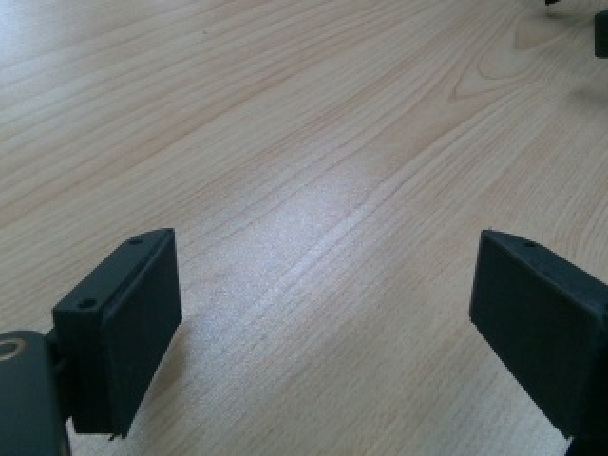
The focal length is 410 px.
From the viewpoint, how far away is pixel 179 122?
0.158m

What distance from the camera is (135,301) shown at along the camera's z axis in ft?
0.238

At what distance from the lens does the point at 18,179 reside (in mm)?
132

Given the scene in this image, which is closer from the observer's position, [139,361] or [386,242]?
[139,361]

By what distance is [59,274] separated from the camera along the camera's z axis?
0.116 metres

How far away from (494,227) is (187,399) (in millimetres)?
119

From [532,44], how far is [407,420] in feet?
0.744

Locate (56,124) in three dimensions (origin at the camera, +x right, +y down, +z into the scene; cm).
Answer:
(-9.1, -3.8, 14.8)

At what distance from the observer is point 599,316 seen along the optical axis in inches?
2.54

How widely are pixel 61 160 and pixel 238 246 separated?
0.228ft

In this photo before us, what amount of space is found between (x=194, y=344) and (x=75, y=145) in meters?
0.087

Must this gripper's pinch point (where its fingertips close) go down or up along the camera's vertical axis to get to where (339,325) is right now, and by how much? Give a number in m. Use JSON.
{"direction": "down", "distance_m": 0.021}

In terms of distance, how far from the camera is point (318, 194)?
14.8 cm

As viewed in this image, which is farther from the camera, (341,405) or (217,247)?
(217,247)

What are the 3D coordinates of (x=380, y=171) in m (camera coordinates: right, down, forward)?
(0.029, -0.021, 0.159)

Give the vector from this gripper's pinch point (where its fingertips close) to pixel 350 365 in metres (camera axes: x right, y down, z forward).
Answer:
(0.007, 0.031, 0.001)

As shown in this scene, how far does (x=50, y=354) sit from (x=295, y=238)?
84mm

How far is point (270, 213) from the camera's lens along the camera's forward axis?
14.0 centimetres

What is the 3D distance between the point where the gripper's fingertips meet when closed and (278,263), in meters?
0.021

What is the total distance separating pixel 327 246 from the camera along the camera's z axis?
0.136 m

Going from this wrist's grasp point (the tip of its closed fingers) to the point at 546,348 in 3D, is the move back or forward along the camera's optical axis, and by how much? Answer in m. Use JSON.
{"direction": "back", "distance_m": 0.038}

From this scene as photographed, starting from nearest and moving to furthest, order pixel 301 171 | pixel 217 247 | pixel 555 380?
pixel 555 380 < pixel 217 247 < pixel 301 171

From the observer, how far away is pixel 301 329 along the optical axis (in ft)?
0.388

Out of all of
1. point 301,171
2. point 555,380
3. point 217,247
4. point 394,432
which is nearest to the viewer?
point 555,380

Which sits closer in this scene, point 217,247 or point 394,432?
point 394,432

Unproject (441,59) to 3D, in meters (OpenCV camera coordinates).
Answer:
(0.071, -0.086, 0.213)

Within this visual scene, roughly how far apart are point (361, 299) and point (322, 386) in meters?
0.029
